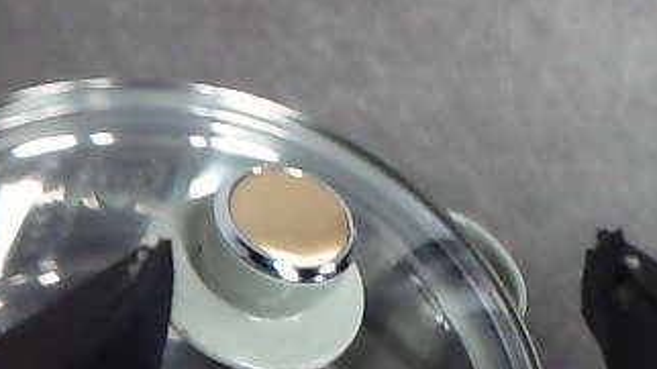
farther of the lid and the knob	the lid
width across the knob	4 cm
